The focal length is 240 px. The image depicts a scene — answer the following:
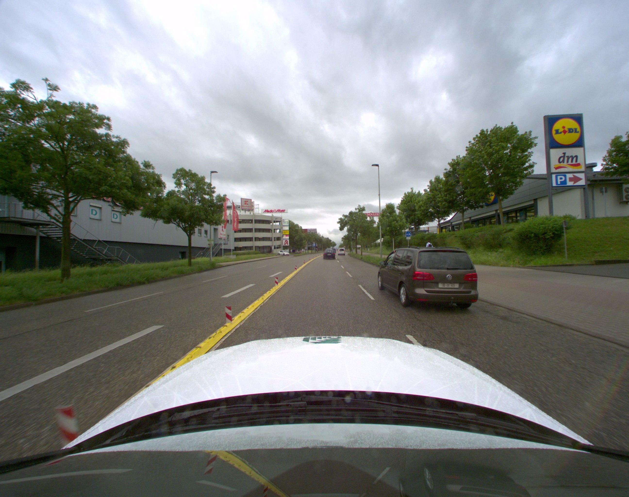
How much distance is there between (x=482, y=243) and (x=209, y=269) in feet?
82.5

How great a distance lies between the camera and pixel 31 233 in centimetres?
2040

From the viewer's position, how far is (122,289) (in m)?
11.2

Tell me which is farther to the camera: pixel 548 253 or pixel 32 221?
pixel 32 221

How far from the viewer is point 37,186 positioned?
10588 mm

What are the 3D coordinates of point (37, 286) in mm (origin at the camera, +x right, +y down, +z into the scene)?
(-10614, 1485, 8894)

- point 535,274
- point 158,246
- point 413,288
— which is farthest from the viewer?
point 158,246

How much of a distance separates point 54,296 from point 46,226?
19985 mm

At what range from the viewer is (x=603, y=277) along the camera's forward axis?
9.39 m

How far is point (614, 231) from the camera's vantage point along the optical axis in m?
15.4

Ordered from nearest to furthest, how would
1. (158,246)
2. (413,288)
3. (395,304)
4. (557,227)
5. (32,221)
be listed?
1. (413,288)
2. (395,304)
3. (557,227)
4. (32,221)
5. (158,246)

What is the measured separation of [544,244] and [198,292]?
1978cm

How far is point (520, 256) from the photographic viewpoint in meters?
15.8

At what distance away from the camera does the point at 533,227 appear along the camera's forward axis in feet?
48.5

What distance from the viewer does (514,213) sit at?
1368 inches

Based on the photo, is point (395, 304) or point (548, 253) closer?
point (395, 304)

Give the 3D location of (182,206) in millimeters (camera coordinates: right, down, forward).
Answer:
(-11086, -3233, 19096)

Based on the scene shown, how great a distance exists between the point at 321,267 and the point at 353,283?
9311mm

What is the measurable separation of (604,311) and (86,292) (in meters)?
16.7

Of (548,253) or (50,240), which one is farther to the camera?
(50,240)

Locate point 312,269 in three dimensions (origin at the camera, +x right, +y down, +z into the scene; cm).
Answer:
(-48, 170, 1834)

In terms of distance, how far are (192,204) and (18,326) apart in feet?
52.3

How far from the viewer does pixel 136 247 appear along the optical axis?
32.2 m
